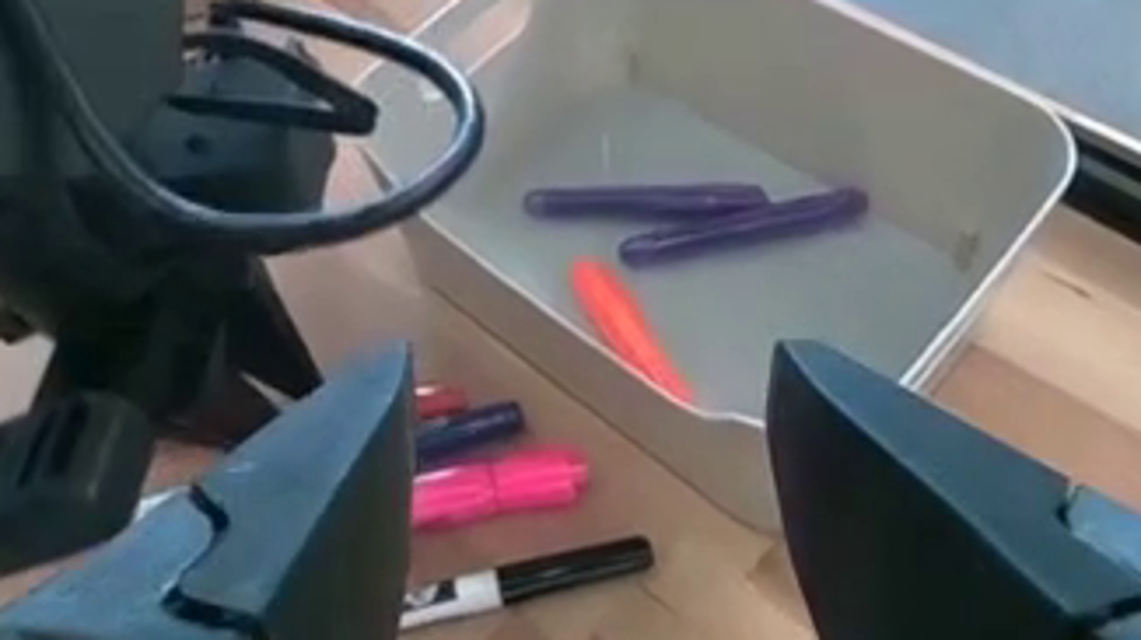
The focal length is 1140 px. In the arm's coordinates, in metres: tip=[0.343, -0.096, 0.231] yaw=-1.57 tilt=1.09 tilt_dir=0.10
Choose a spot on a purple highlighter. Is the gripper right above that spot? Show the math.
Purple highlighter: at (820, 211)
Going straight down, the gripper lands: below the image
Error right in the image ≈ 0.061 m
Error up in the image ≈ 0.205 m
Image right, in the arm's axes = (cos(yaw), sin(yaw)) = (cos(-1.57), sin(-1.57)) = (0.001, -1.000)
Image up, in the arm's axes = (-sin(yaw), cos(yaw)) = (1.000, 0.001)
Move = error right × image right + error up × image up = 0.061 × (0.001, -1.000) + 0.205 × (1.000, 0.001) = (0.205, -0.061) m
Goal = tip + move = (0.343, -0.096) + (0.205, -0.061) = (0.548, -0.157) m
Distance to move = √(0.205² + (-0.061)²) = 0.214 m
Lined up (within 0.02 m)? 0.214 ≥ 0.02, so no
